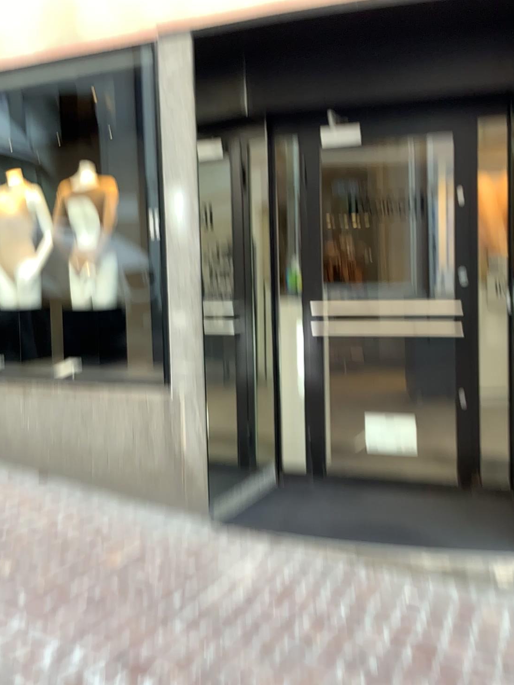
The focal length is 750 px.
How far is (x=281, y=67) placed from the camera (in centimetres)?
412

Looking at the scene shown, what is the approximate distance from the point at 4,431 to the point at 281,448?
1730 mm

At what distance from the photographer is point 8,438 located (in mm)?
4540

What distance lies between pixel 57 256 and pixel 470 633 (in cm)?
321

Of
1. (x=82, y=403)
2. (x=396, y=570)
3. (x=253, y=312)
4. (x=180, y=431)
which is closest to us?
(x=396, y=570)

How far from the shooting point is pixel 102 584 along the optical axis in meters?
3.24

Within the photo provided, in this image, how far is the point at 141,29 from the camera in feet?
12.4

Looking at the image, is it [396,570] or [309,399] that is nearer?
[396,570]

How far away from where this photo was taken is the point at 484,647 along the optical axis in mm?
2941

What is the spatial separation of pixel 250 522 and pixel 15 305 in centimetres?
212

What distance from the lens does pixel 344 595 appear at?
10.7ft

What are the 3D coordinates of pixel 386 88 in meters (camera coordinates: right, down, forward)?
(0.69, -1.35, 3.91)

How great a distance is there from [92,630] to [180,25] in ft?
9.12

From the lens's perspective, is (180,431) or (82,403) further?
(82,403)

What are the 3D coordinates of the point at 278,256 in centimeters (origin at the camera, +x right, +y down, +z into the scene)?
(13, -55, 480)

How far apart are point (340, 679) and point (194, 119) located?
8.92 feet

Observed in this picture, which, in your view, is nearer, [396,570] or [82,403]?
[396,570]

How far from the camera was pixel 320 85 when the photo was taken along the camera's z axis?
4.04 m

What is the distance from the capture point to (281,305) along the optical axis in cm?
486

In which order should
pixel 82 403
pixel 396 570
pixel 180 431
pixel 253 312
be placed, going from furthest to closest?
1. pixel 253 312
2. pixel 82 403
3. pixel 180 431
4. pixel 396 570

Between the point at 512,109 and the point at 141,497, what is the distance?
9.26 feet

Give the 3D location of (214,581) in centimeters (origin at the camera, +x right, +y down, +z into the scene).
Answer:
(-18, 104, 333)

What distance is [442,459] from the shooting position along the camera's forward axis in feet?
16.2
